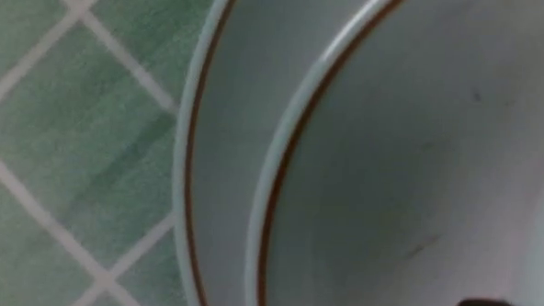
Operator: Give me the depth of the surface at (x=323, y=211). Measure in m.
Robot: 0.17 metres, roughly.
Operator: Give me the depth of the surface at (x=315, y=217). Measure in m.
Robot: Maybe 0.17 metres.
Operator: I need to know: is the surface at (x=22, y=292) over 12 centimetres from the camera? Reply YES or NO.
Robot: YES
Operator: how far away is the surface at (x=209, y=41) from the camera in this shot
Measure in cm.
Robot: Roughly 16 centimetres from the viewpoint.
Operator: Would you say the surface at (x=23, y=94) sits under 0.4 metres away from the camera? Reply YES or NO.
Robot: YES
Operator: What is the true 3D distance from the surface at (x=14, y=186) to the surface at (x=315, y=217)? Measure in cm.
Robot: About 7 centimetres apart.
